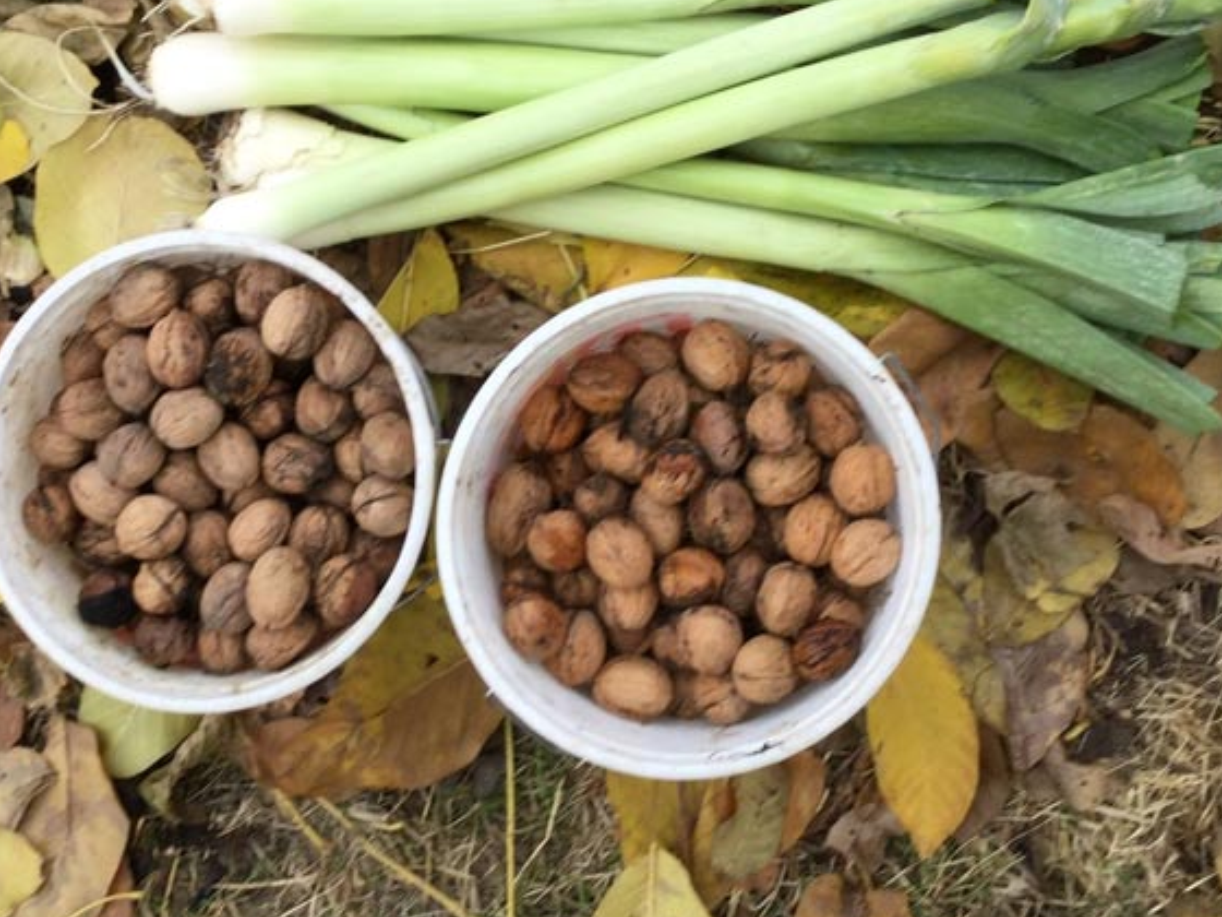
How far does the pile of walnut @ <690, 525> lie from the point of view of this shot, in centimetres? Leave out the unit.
94.9
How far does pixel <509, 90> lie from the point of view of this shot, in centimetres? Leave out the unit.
98.0
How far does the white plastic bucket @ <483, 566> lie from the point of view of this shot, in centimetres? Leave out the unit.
95.4
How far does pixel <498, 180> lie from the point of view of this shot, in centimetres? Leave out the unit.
97.8
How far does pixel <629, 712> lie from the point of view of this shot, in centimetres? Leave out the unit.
93.4
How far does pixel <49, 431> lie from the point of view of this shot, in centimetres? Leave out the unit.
95.9
